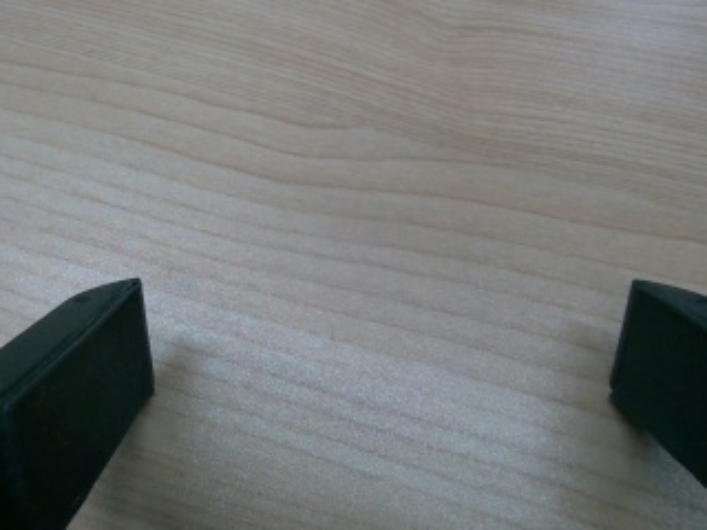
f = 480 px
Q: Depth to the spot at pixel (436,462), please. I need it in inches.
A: 3.5 in
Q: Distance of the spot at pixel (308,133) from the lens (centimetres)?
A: 12.3 cm
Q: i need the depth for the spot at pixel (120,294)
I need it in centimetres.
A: 7.2 cm
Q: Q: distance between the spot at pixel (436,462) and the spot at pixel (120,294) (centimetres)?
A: 6.3 cm
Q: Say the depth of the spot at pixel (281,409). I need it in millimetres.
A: 93 mm
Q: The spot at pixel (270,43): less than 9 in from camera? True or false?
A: True
